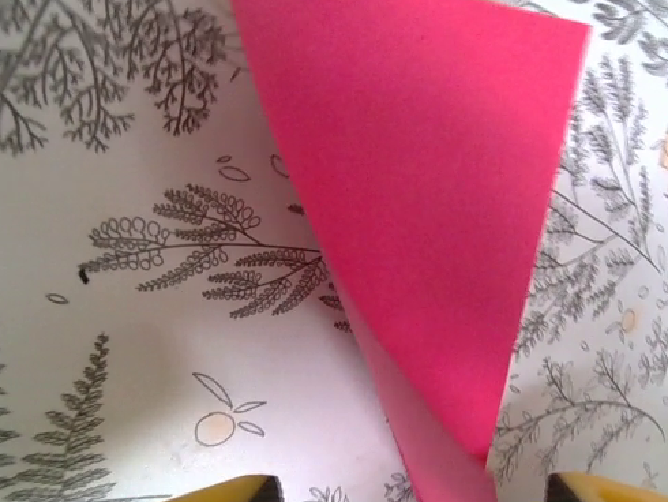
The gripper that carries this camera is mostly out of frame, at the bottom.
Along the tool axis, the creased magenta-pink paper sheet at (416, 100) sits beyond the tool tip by 0.054 m.
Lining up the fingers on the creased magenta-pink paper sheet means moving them 0.001 m right and 0.061 m up.
